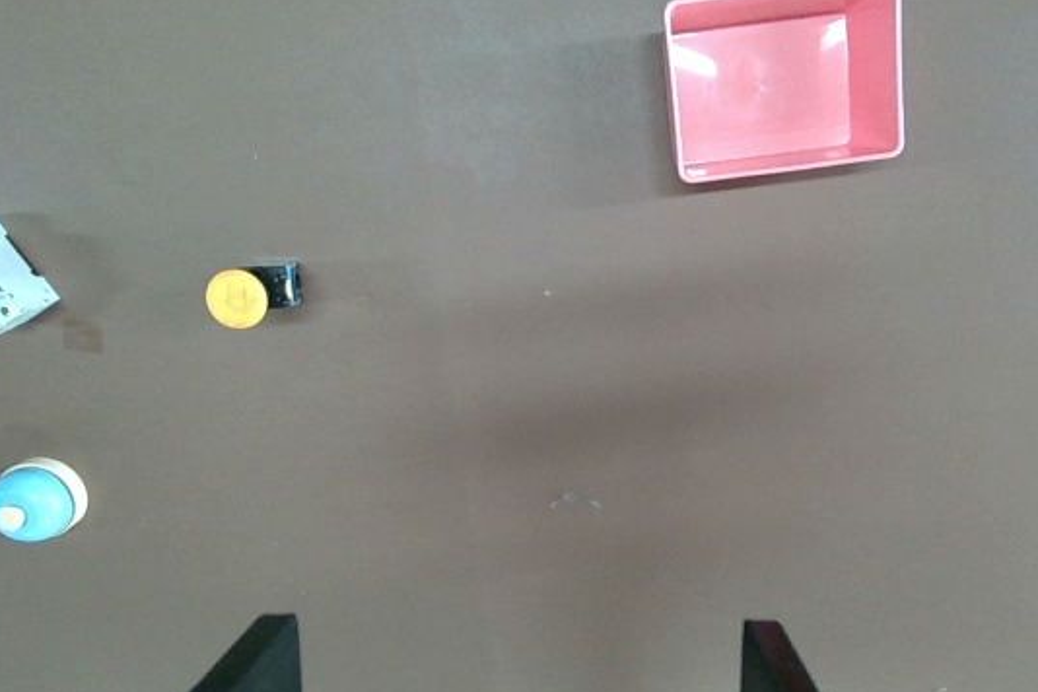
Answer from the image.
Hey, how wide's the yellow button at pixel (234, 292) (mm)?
Close to 39 mm.
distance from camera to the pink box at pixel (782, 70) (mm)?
The depth is 525 mm.
